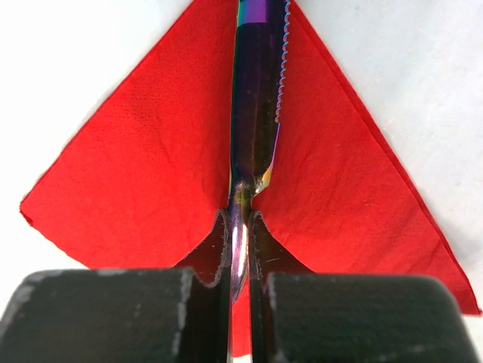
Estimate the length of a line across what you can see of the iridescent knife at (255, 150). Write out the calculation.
Physical size: about 1.8 cm
Edges: (231, 148), (273, 152)
Size in the image = sqrt((273 - 231)^2 + (152 - 148)^2) = 42 px
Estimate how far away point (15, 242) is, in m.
0.213
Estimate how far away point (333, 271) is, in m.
0.176
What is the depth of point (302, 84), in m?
0.116
